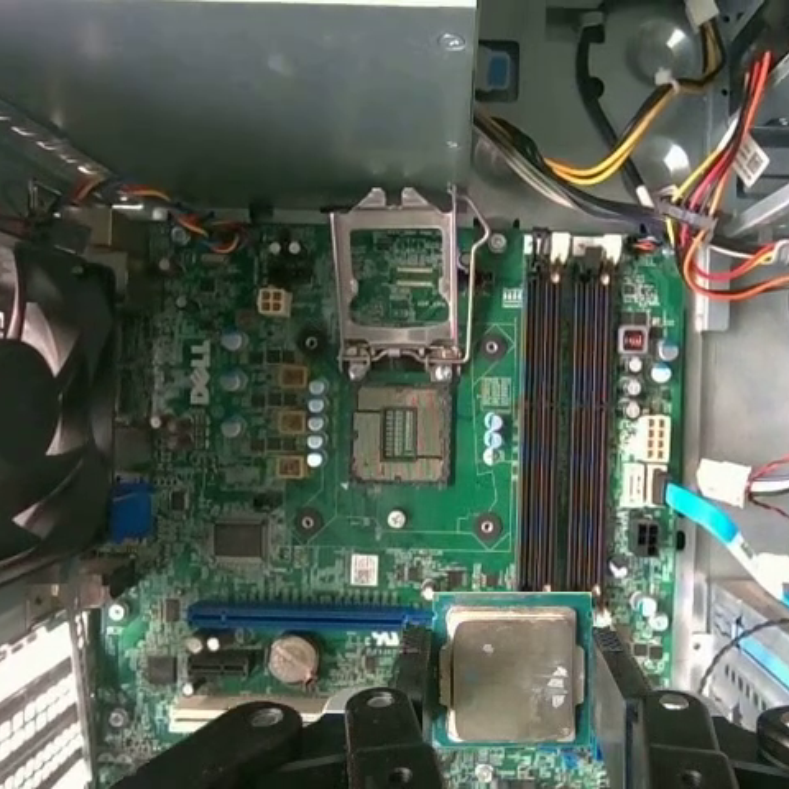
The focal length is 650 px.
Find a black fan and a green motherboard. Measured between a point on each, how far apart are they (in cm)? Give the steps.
Black fan: pixel (25, 393), depth ~ 17.6 cm
Green motherboard: pixel (309, 485), depth ~ 27.0 cm
Gap in the image plane ~ 6.7 cm
Depth gap = 27.0 - 17.6 = 9.4 cm
Distance = sqrt(gap in the image plane**2 + depth gap**2) = sqrt(6.7**2 + 9.4**2) = 11.5 cm
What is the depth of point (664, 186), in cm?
28.2
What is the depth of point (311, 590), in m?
0.27
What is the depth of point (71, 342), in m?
0.20
